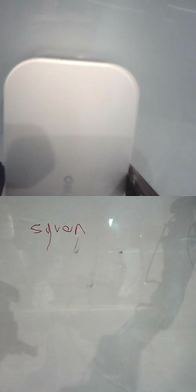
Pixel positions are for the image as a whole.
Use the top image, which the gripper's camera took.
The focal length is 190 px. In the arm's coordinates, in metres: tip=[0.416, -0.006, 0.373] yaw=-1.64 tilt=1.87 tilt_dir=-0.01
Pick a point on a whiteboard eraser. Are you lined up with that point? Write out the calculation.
Whiteboard eraser: pixel (71, 127)
Going straight down, the gripper lands at: (64, 169)
Error right in the picture: about -0.001 m
Error up in the picture: about 0.000 m
Picture right, in the arm's axes = (cos(yaw), sin(yaw)) = (cos(-1.64), sin(-1.64)) = (-0.069, -0.998)
Picture up, in the arm's axes = (-sin(yaw), cos(yaw)) = (0.998, -0.069)
Move = error right * picture right + error up * picture up = -0.001 * (-0.069, -0.998) + 0.000 * (0.998, -0.069) = (0.000, 0.001) m
Target = tip + move = (0.416, -0.006) + (0.000, 0.001) = (0.416, -0.005) m
Length of the move = sqrt(0.000^2 + 0.001^2) = 0.001 m
Lined up (within 0.02 m)? 0.001 < 0.02, so yes
